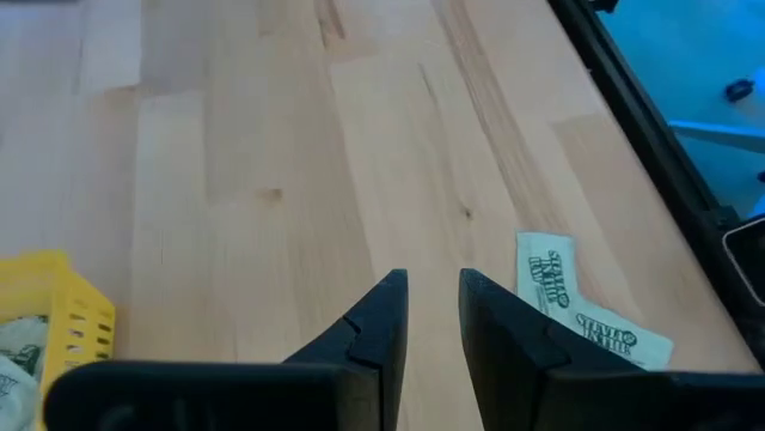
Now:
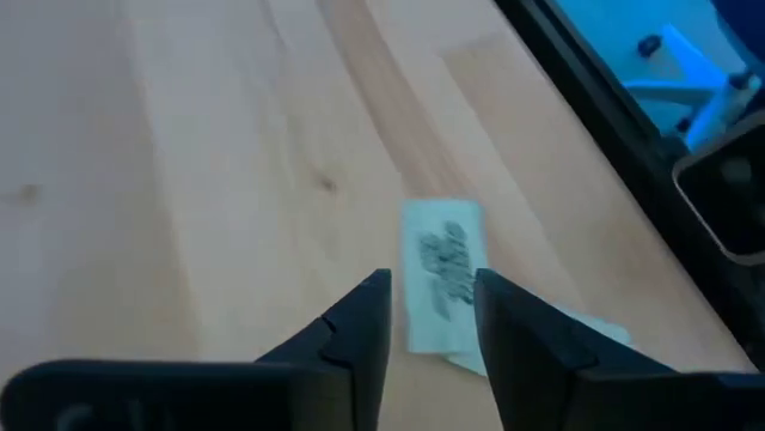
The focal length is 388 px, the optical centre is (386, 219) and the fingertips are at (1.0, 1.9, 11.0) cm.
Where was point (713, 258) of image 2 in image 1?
[745, 300]
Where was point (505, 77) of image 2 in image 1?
[599, 147]
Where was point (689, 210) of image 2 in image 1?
[731, 264]
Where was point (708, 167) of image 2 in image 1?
[746, 236]
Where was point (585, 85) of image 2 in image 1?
[660, 158]
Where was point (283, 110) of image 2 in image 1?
[437, 156]
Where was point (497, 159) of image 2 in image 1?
[588, 209]
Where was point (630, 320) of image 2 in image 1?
[677, 335]
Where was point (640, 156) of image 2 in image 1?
[699, 218]
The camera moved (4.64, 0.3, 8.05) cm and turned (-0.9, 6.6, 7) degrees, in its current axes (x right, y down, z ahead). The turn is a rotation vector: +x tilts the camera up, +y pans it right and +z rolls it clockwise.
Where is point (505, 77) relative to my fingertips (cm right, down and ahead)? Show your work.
In image 1: (599, 147)
Lens distortion: small
Without the rotation = (599, 147) rotated by (0.9, -6.6, -7) degrees = (535, 123)
Parallax in y = 123 - 77 = 46 px
Pixels from centre = 123 - 219 = -96 px
Depth = (focal length × move down - pixels from centre × move ahead) / parallax = (388 × 0.3 - (-96) × 8.05) / 46 = (116.4 - (-772.8)) / 46 = 889.2 / 46 = 19.3 cm
Right of the camera = (x - centre x) × depth / focal length = (505 - 386) × 19.3 / 388 = 5.9 cm
Down from the camera = (y - centre y) × depth / focal length = (77 - 219) × 19.3 / 388 = -7.1 cm
From the fingertips = (right, down, depth) - fingertips = (5.9, -7.1, 19.3) - (1.0, 1.9, 11.0) = (4.9, -9.0, 8.3) cm
Between the fingers? no
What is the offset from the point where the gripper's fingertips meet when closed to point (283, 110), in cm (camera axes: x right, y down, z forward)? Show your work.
In image 1: (437, 156)
Lens distortion: small
Without the rotation = (437, 156) rotated by (0.9, -6.6, -7) degrees = (384, 147)
Parallax in x = 384 - 283 = 101 px
Pixels from centre = 384 - 386 = -2 px
Depth = (focal length × move right - pixels from centre × move ahead) / parallax = (388 × 4.64 - (-2) × 8.05) / 101 = (1800.32 - (-16.1)) / 101 = 1816.42 / 101 = 18.0 cm
Right of the camera = (x - centre x) × depth / focal length = (283 - 386) × 18.0 / 388 = -4.8 cm
Down from the camera = (y - centre y) × depth / focal length = (110 - 219) × 18.0 / 388 = -5.1 cm
From the fingertips = (right, down, depth) - fingertips = (-4.8, -5.1, 18.0) - (1.0, 1.9, 11.0) = (-5.8, -7.0, 7.0) cm
Between the fingers? no
